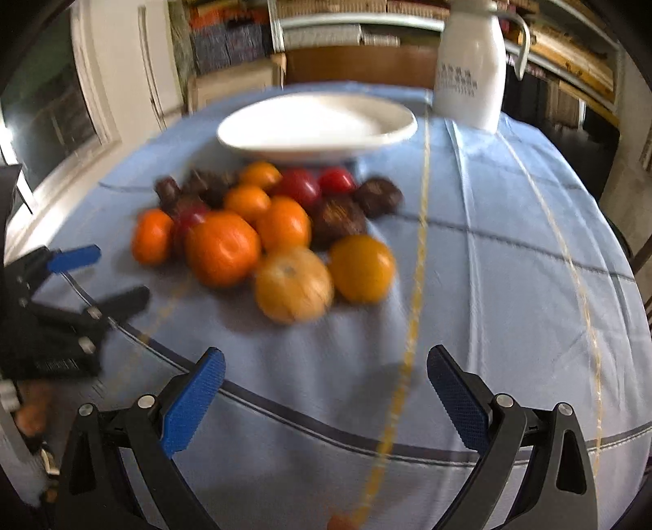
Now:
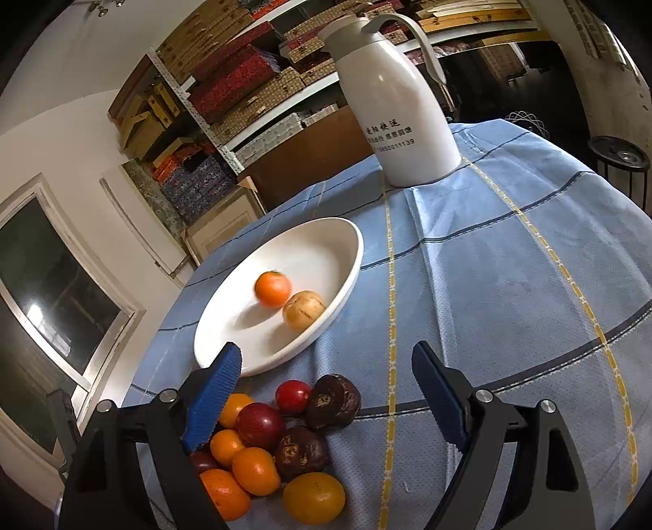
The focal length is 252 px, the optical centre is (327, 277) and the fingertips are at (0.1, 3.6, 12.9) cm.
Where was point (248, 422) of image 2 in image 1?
[285, 184]
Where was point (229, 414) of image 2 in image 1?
[256, 177]
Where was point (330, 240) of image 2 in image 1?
[375, 114]
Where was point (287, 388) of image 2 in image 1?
[332, 176]
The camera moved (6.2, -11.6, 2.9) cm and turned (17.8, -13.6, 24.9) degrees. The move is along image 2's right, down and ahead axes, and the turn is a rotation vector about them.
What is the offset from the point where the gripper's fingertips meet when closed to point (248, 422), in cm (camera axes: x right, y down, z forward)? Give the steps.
In image 1: (285, 184)
Lens distortion: too large to triangulate
Estimated depth ≈ 16.1 cm
Right of the camera ≈ -6.0 cm
Down from the camera ≈ 10.9 cm
Offset = (right, down, depth) - fingertips = (-6.0, 10.9, 16.1) - (0.1, 3.6, 12.9) = (-6.1, 7.3, 3.2) cm
Between the fingers? no
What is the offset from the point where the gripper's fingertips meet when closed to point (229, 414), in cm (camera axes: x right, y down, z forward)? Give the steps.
In image 1: (256, 177)
Lens distortion: too large to triangulate
Estimated depth ≈ 18.2 cm
Right of the camera ≈ -8.5 cm
Down from the camera ≈ 11.8 cm
Offset = (right, down, depth) - fingertips = (-8.5, 11.8, 18.2) - (0.1, 3.6, 12.9) = (-8.6, 8.2, 5.3) cm
Between the fingers? no
